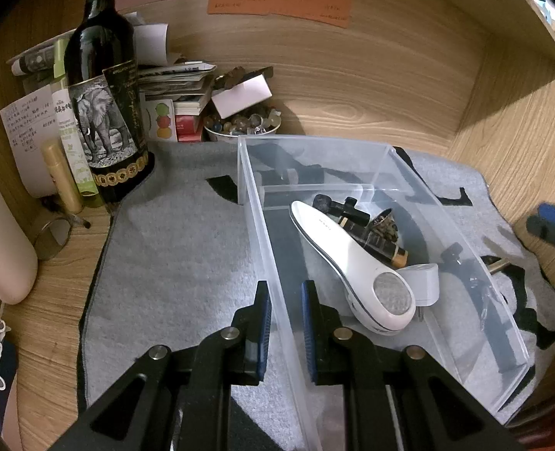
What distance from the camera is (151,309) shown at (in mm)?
157

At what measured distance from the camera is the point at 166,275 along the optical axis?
179mm

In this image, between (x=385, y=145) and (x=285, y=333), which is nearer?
(x=285, y=333)

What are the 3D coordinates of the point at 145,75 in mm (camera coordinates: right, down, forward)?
(-150, -168, 195)

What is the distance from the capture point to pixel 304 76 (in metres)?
0.317

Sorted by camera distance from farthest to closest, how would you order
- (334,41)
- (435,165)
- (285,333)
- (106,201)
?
(435,165)
(334,41)
(106,201)
(285,333)

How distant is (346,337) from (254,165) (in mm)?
176

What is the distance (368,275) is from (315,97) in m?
0.311

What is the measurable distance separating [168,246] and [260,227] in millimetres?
116

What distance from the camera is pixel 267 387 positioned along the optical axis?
0.130 meters

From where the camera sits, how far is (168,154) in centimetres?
25.0

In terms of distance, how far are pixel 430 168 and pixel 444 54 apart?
9.37 inches

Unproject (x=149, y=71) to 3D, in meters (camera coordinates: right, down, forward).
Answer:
(-0.147, -0.175, 0.198)

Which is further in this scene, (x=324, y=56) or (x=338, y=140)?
(x=324, y=56)

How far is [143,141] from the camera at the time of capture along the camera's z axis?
199 millimetres

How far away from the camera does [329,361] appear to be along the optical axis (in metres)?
0.068

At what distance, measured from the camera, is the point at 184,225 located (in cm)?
21.4

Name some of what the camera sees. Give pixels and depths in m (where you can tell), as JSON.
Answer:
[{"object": "grey mat", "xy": [171, 249], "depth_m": 0.197}, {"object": "white lint shaver", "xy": [348, 265], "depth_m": 0.165}, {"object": "white plug adapter", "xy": [427, 284], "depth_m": 0.150}, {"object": "white box", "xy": [240, 95], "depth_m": 0.264}, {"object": "clear plastic bin", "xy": [387, 161]}, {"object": "dark wine bottle", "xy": [106, 95], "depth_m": 0.133}]
